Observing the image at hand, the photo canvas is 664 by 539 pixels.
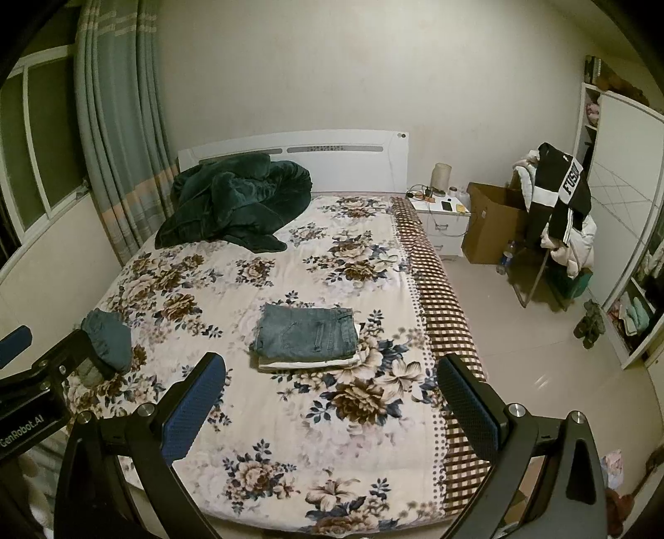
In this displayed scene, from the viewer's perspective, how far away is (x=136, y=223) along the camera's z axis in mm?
1536

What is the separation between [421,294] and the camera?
42.08 inches

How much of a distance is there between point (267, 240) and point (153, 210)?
49.45 inches

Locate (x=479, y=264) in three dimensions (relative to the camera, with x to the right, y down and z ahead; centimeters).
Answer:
(139.9, -15.6, 209.4)

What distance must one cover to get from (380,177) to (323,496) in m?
2.065

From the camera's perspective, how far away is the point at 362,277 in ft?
3.854

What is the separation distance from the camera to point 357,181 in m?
1.963

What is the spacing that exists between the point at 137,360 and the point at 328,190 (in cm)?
180.9

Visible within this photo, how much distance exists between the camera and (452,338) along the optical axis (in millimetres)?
886

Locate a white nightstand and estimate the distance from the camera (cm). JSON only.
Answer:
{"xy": [444, 224], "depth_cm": 185.7}

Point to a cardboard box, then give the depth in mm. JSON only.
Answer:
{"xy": [490, 224], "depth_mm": 1778}

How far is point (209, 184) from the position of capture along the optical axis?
149.2cm

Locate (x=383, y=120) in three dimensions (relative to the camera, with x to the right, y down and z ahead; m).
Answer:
(0.417, -1.248, 1.678)

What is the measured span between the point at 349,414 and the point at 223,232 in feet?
3.985

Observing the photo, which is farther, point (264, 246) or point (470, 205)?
point (470, 205)

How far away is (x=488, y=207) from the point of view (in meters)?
1.705

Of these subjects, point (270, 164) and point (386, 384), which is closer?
point (386, 384)

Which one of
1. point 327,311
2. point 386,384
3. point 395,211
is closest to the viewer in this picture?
point 386,384

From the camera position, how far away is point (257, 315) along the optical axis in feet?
3.329
